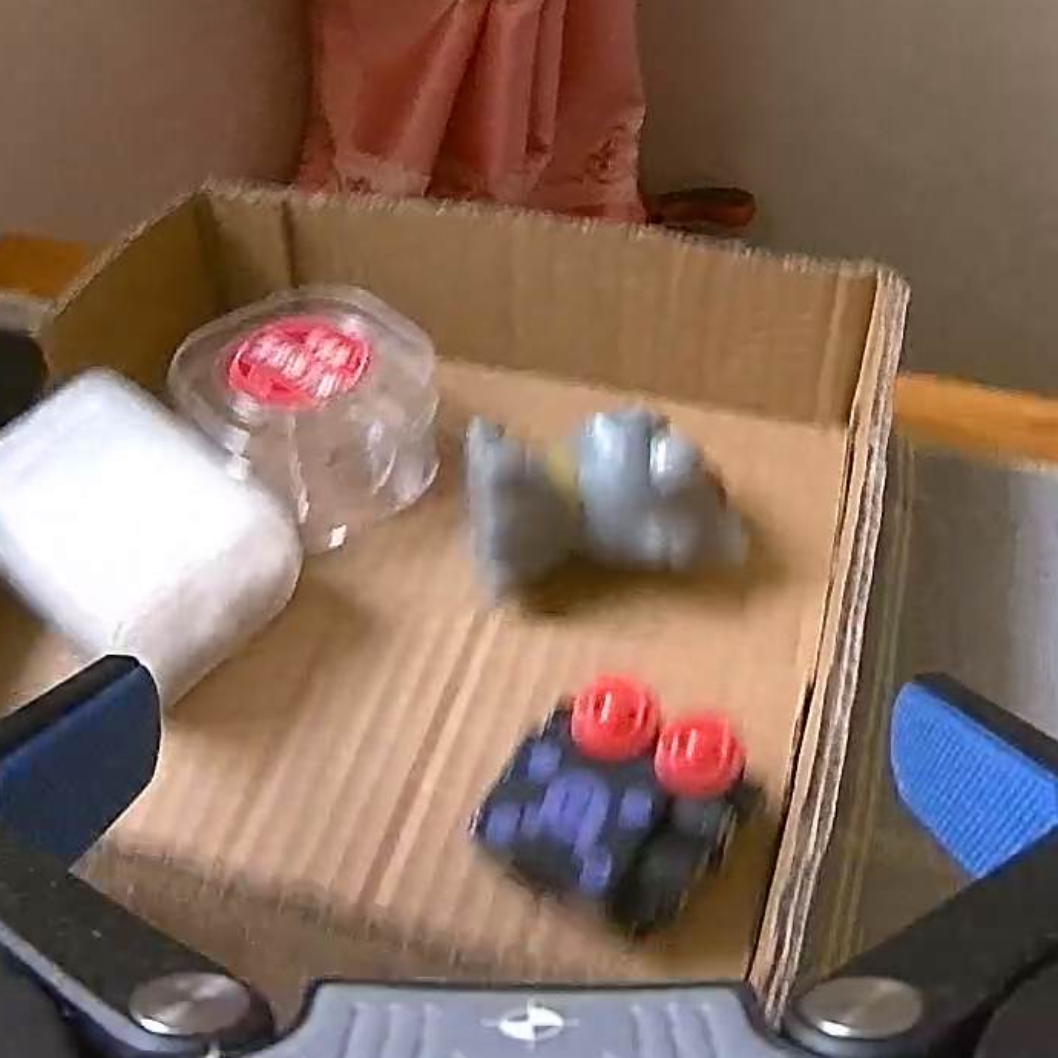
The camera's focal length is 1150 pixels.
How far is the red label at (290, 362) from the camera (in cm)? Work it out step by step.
Physical size ≈ 4.6 cm
Endpoints: (224, 362), (371, 362)
Apparent size = 371 - 224 = 147 px
Distance from the camera = focal length × physical size / apparent size = 1150 × 4.6 / 147 = 36.0 cm
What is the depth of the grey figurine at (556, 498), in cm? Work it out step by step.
Physical size ≈ 6.7 cm
Endpoints: (468, 510), (718, 478)
Apparent size = √((718 - 468)² + (510 - 478)²) = 252 px
Distance from the camera = focal length × physical size / apparent size = 1150 × 6.7 / 252 = 30.6 cm
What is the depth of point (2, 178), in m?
0.59
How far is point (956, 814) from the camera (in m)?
0.11
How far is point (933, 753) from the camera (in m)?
0.12
